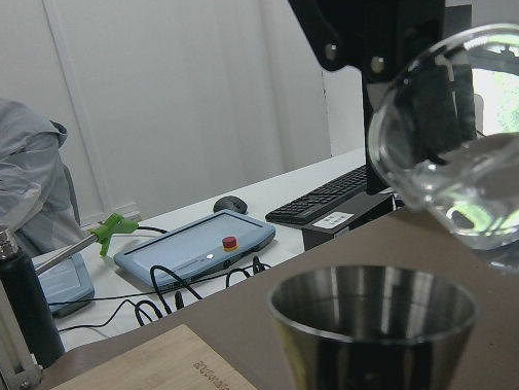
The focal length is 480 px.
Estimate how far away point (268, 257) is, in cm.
99.2
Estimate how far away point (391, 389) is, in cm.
9.6
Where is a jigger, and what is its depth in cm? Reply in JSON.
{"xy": [391, 353], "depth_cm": 9.5}
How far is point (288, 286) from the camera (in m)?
0.115
